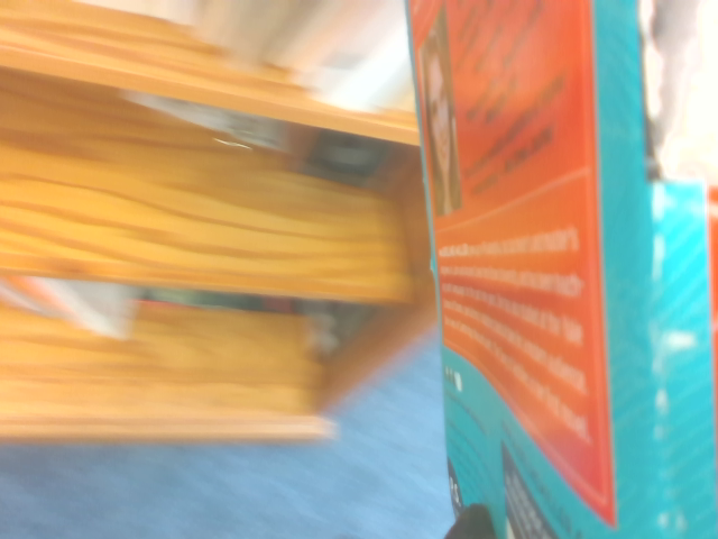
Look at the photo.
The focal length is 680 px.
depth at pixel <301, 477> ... 45.5 inches
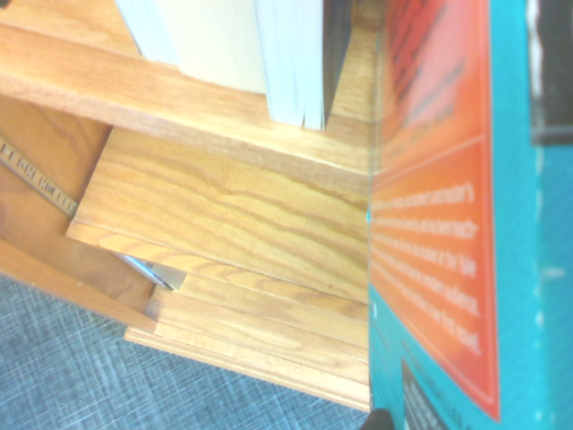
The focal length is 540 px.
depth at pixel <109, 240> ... 19.0 inches
